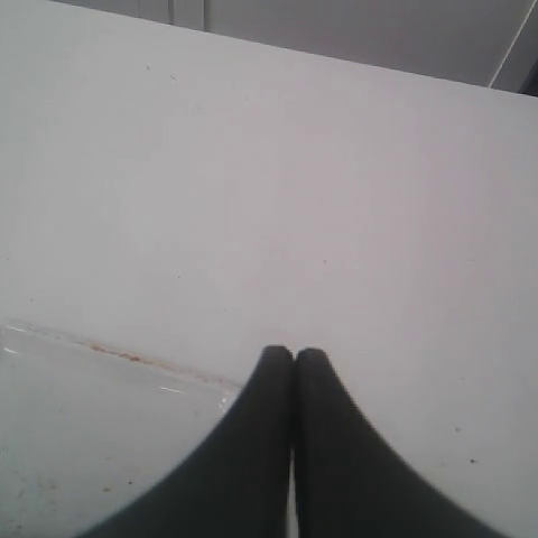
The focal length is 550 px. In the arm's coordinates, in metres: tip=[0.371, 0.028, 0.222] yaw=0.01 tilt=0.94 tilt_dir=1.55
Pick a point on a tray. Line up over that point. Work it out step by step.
Tray: at (39, 416)
Where the gripper would land: (263, 525)
Gap right in the image ≈ -0.130 m
Gap up in the image ≈ 0.054 m
Image right, in the arm's axes = (cos(yaw), sin(yaw)) = (cos(0.01), sin(0.01)) = (1.000, 0.010)
Image up, in the arm's axes = (-sin(yaw), cos(yaw)) = (-0.010, 1.000)
Move = gap right × image right + gap up × image up = -0.130 × (1.000, 0.010) + 0.054 × (-0.010, 1.000) = (-0.131, 0.053) m
Goal = tip + move = (0.371, 0.028) + (-0.131, 0.053) = (0.240, 0.081) m
Distance to move = √((-0.131)² + 0.053²) = 0.141 m
Lined up already (within 0.02 m)? 0.141 ≥ 0.02, so no
